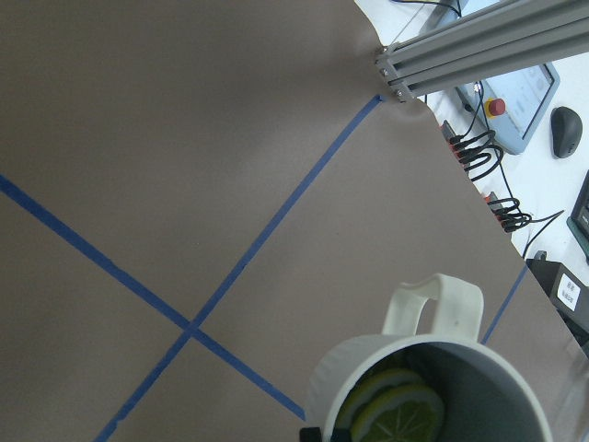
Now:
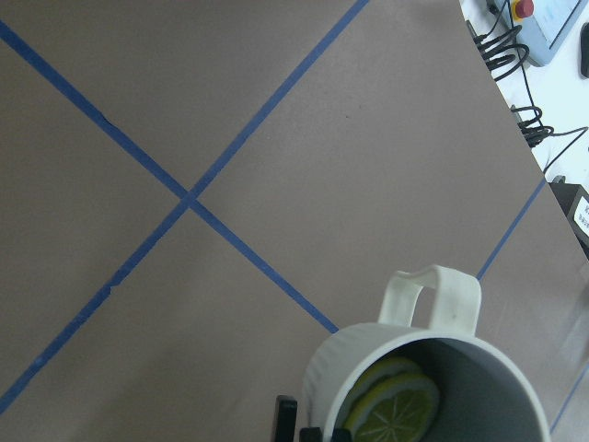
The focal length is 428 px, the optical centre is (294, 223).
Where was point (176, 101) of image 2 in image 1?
[179, 240]
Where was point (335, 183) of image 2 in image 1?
[328, 296]
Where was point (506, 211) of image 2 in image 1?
[491, 301]
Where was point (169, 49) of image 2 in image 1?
[174, 194]
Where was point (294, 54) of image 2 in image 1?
[288, 184]
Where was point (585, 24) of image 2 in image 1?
[554, 109]
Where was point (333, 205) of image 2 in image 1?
[327, 317]
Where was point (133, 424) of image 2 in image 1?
out of view
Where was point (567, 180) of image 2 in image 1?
[548, 257]
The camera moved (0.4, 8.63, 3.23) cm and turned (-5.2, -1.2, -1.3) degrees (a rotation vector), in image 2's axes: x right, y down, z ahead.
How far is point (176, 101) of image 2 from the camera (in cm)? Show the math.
Same point in image 1: (179, 240)
Lens distortion: small
Without the rotation = (179, 240) rotated by (5.2, 1.2, 1.3) degrees = (189, 199)
Shift in y = 199 − 101 = 98 px
Pixels from centre = 199 − 223 = -24 px
Depth = (focal length × move down − pixels from centre × move ahead) / shift = (428 × 8.63 − (-24) × 3.23) / 98 = (3693.64 − (-77.52)) / 98 = 3771.16 / 98 = 38.5 cm
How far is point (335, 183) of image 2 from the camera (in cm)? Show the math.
Same point in image 1: (328, 296)
Lens distortion: small
Without the rotation = (328, 296) rotated by (5.2, 1.2, 1.3) degrees = (335, 257)
Shift in y = 257 − 183 = 74 px
Pixels from centre = 257 − 223 = 34 px
Depth = (focal length × move down − pixels from centre × move ahead) / shift = (428 × 8.63 − 34 × 3.23) / 74 = (3693.64 − 109.82) / 74 = 3583.82 / 74 = 48.4 cm
